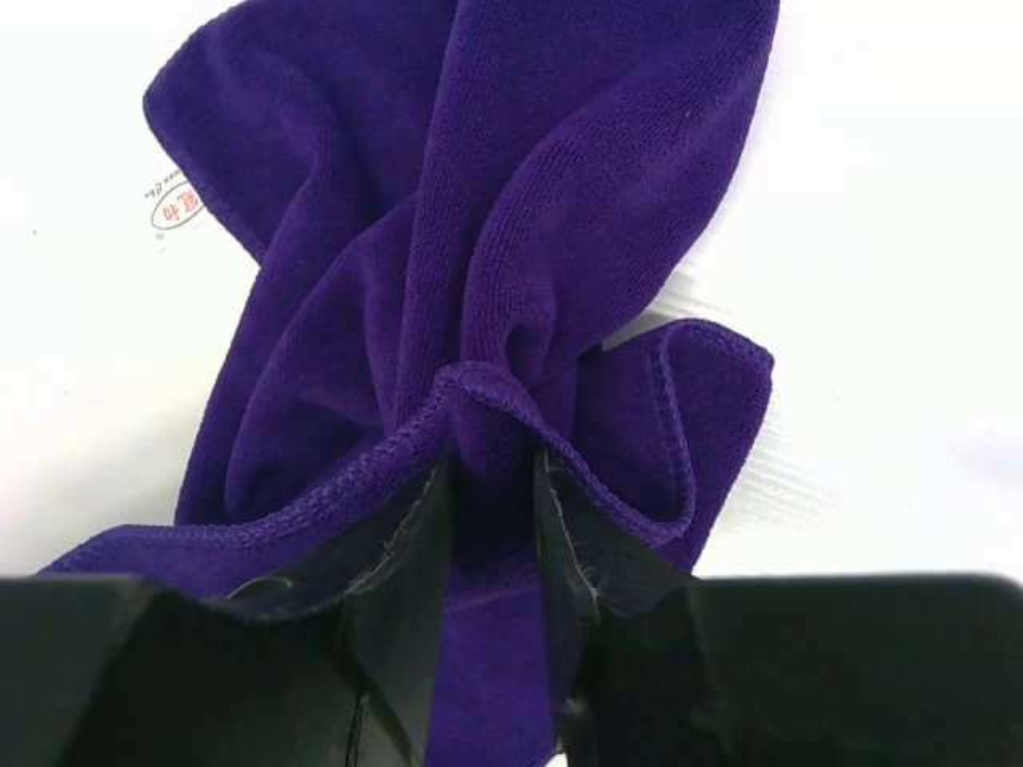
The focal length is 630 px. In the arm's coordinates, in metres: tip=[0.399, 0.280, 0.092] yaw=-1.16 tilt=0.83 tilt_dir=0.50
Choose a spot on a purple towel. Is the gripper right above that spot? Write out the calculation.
Purple towel: at (481, 210)
Where the gripper would land: (492, 469)
Error right in the image ≈ -0.003 m
Error up in the image ≈ 0.063 m
Image right, in the arm's axes = (cos(yaw), sin(yaw)) = (cos(-1.16), sin(-1.16)) = (0.399, -0.917)
Image up, in the arm's axes = (-sin(yaw), cos(yaw)) = (0.917, 0.399)
Move = error right * image right + error up * image up = -0.003 * (0.399, -0.917) + 0.063 * (0.917, 0.399) = (0.057, 0.028) m
Goal = tip + move = (0.399, 0.280) + (0.057, 0.028) = (0.456, 0.308) m
Length of the move = sqrt(0.057^2 + 0.028^2) = 0.064 m
Lined up (within 0.02 m)? 0.064 >= 0.02, so no
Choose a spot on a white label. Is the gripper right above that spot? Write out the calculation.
White label: at (173, 206)
Where the gripper would land: (492, 469)
Error right in the image ≈ -0.115 m
Error up in the image ≈ 0.077 m
Image right, in the arm's axes = (cos(yaw), sin(yaw)) = (cos(-1.16), sin(-1.16)) = (0.399, -0.917)
Image up, in the arm's axes = (-sin(yaw), cos(yaw)) = (0.917, 0.399)
Move = error right * image right + error up * image up = -0.115 * (0.399, -0.917) + 0.077 * (0.917, 0.399) = (0.025, 0.136) m
Goal = tip + move = (0.399, 0.280) + (0.025, 0.136) = (0.424, 0.416) m
Length of the move = sqrt(0.025^2 + 0.136^2) = 0.138 m
Lined up (within 0.02 m)? 0.138 >= 0.02, so no
